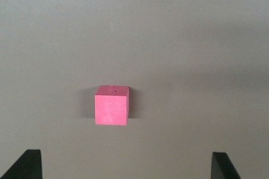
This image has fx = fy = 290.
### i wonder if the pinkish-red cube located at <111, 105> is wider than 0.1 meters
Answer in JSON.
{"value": false}

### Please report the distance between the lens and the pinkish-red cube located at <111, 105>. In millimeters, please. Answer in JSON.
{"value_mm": 541}

